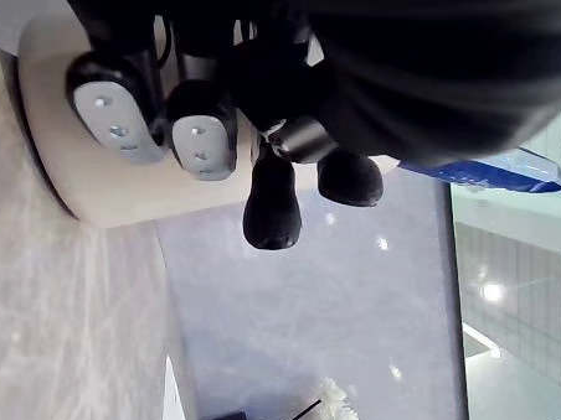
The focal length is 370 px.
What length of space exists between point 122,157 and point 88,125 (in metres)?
0.022

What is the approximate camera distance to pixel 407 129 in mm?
70

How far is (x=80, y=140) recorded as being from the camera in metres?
0.110

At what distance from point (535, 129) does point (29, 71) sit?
12.3 centimetres

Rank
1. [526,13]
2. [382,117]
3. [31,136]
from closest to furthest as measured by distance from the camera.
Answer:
[526,13]
[382,117]
[31,136]

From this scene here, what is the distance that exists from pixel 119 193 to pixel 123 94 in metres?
0.051

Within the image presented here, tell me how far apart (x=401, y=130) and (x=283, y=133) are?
0.036m

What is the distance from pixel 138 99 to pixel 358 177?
2.31 inches

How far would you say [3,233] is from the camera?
0.249 ft

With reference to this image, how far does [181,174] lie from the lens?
13.3 centimetres

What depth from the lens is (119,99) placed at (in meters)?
0.088

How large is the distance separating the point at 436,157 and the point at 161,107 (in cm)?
7.3

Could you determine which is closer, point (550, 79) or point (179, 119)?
point (550, 79)

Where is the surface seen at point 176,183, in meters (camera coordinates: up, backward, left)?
(0.010, -0.136, 0.038)

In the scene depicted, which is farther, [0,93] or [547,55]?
[0,93]

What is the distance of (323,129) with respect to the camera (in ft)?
0.298

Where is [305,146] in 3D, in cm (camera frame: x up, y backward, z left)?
(1.7, -9.8, -0.7)

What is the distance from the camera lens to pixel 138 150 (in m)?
0.114

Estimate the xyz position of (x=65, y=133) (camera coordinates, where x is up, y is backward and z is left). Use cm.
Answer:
(2.3, -10.7, 6.4)

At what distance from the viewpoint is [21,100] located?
0.100 m

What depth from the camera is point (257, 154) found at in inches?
5.06

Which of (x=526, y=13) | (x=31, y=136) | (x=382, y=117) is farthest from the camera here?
(x=31, y=136)

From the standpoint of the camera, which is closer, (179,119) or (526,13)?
(526,13)
